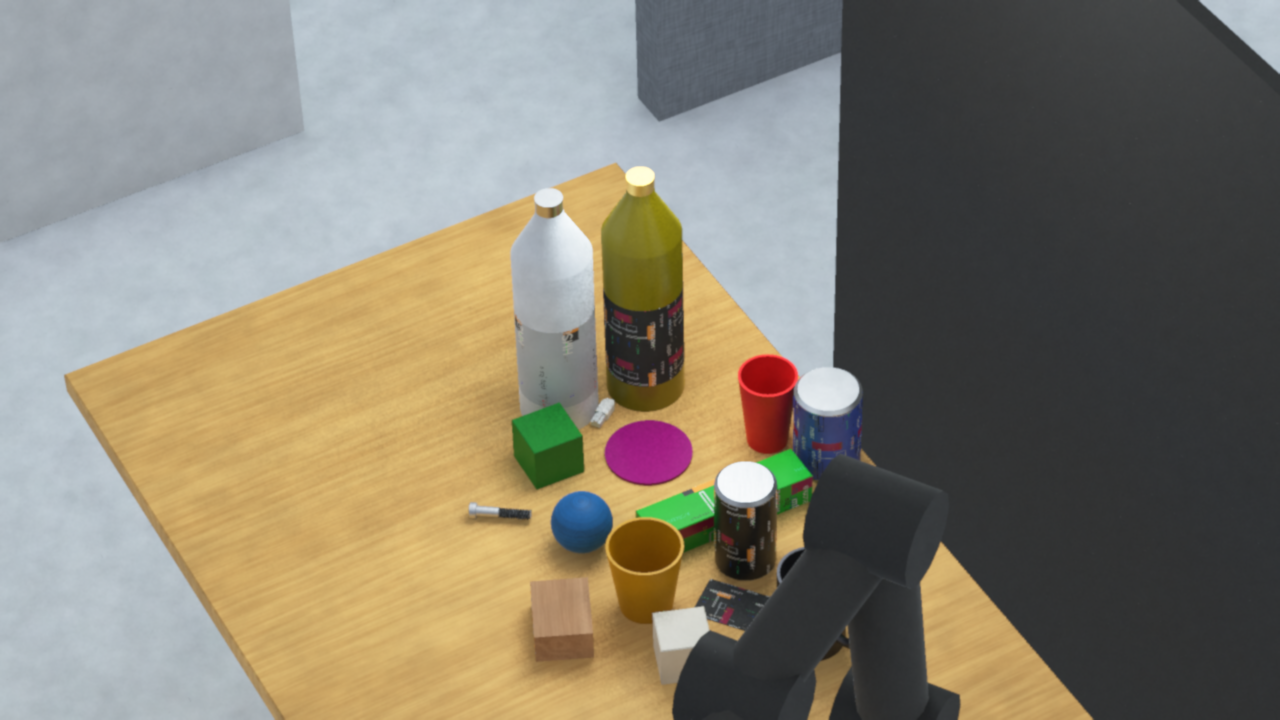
> How far is the can seen at (745, 521) from where the picture was taken?
About 3.59 metres
> Would you say point (500, 489) lies more than 2 metres from where the camera is?
Yes
> I want to know how far point (172, 353) is from the camera.
About 3.93 metres
> Work out how far the cup seen at (644, 566) is from the camera's viewpoint.
About 3.64 metres
> Would the coaster seen at (648, 452) be more than 8 metres from the camera in this shot?
No
> Could you estimate how far point (1258, 673) is from the camera?
About 3.87 metres
> What is the distance between the camera and point (1246, 507)?
About 3.75 metres
> Quick one: depth of point (598, 596)?
About 3.65 metres
